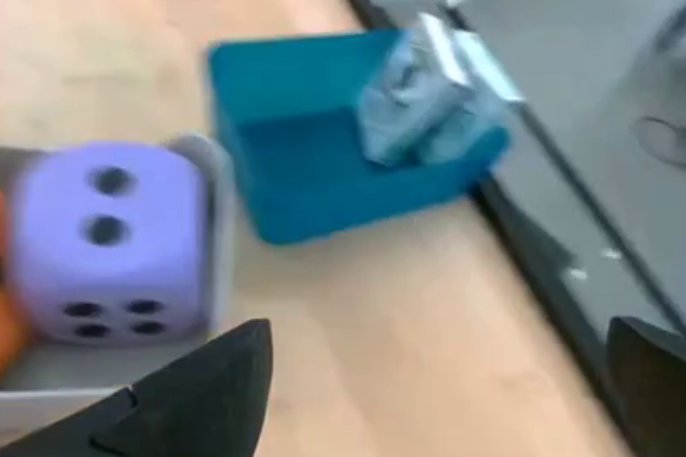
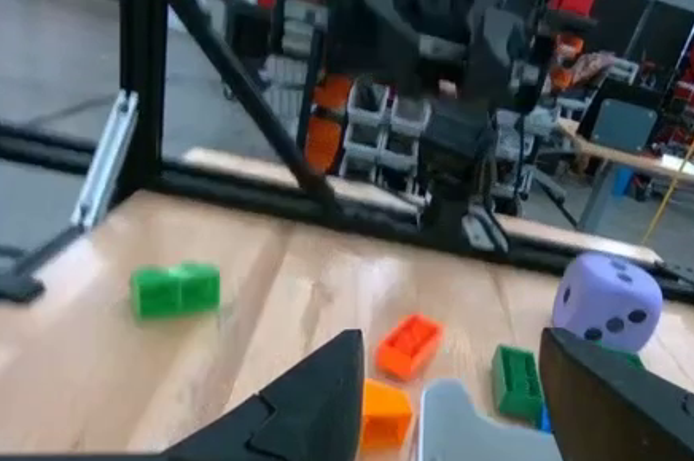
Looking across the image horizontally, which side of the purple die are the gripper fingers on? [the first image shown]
right
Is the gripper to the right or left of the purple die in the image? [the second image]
left
